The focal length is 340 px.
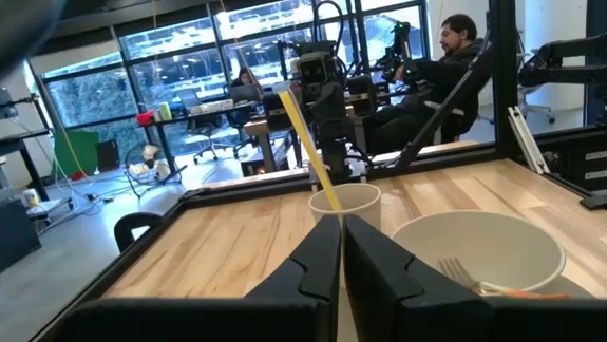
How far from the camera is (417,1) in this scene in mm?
3715

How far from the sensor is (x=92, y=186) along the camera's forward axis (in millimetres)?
4420

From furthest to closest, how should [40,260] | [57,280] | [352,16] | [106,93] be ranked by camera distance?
[106,93]
[352,16]
[40,260]
[57,280]

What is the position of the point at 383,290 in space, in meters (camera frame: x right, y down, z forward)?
(0.016, 0.023, 0.065)

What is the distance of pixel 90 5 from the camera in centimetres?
420.5

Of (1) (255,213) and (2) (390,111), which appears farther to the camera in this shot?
(2) (390,111)

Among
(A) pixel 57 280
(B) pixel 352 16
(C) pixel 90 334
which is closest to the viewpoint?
(C) pixel 90 334

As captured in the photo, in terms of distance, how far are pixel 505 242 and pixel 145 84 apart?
15.770 ft

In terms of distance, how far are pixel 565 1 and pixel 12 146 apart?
5629mm

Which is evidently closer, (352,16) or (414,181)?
(414,181)

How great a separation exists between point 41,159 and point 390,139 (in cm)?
432.2

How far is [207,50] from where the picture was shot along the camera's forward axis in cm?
428.9

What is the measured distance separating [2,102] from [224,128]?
2.272 metres

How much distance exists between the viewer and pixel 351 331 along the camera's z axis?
34.4 centimetres

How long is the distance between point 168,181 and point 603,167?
3.921m

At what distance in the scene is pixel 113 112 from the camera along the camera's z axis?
4518 mm

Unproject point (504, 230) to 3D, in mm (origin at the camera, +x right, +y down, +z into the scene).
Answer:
(214, 63, 357)

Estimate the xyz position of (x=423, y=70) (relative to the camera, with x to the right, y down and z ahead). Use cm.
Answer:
(71.8, -60.1, 201.8)

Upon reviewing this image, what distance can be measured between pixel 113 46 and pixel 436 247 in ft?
16.337

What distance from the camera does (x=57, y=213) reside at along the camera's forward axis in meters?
3.778

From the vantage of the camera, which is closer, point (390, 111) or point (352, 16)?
point (390, 111)

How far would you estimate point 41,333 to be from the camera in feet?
1.402

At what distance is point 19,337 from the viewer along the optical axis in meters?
1.895
